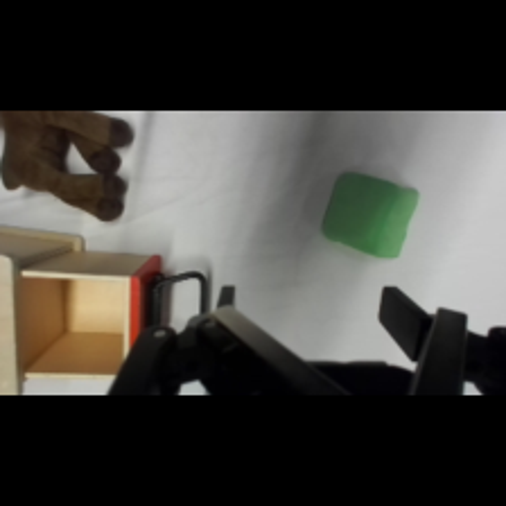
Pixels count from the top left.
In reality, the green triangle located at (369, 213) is 96 mm wide.
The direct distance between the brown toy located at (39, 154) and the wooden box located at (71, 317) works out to 199 mm.
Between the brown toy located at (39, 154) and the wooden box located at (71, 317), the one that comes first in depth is the brown toy.
